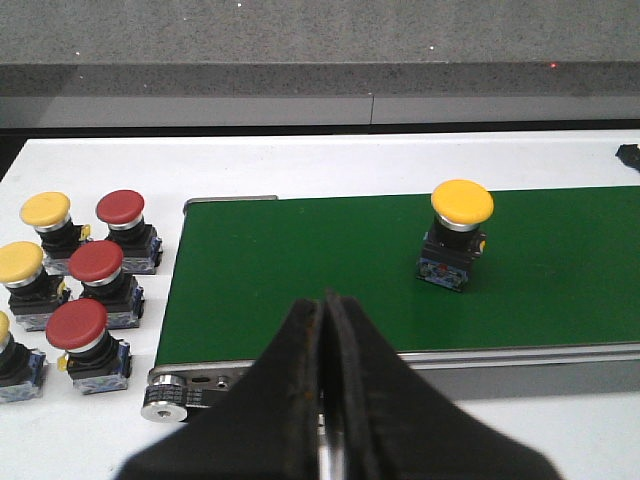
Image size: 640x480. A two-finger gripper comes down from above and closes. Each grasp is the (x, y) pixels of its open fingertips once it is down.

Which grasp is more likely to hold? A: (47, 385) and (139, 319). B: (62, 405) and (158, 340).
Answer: A

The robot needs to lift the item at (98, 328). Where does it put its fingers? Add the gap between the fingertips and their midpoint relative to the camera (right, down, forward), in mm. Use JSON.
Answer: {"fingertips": [[33, 358], [145, 333]], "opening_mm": 75, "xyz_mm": [-162, 90, 348]}

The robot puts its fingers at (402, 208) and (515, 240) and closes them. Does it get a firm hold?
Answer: Yes

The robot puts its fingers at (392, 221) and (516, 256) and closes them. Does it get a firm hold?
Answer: Yes

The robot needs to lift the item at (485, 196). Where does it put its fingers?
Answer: [[410, 218], [501, 241]]

